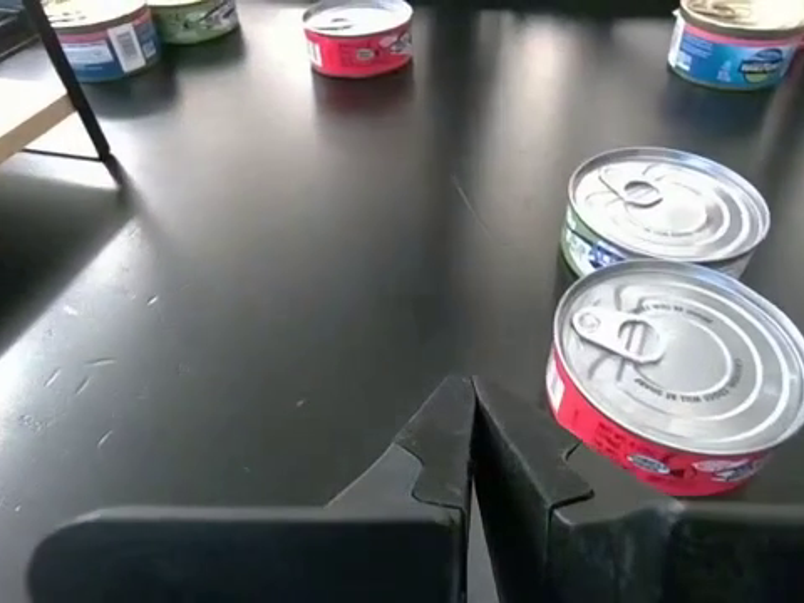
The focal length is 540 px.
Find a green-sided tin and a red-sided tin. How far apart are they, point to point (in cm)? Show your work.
Green-sided tin: at (665, 208), depth ≈ 24.0 cm
Red-sided tin: at (682, 377), depth ≈ 17.8 cm
Difference across the image ≈ 7.0 cm
Depth difference = 24.0 - 17.8 = 6.2 cm
Total distance = sqrt(difference across the image^2 + depth difference^2) = sqrt(7.0^2 + 6.2^2) = 9.4 cm
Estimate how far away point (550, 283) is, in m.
0.253
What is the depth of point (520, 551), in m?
0.072
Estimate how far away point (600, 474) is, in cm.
6.5
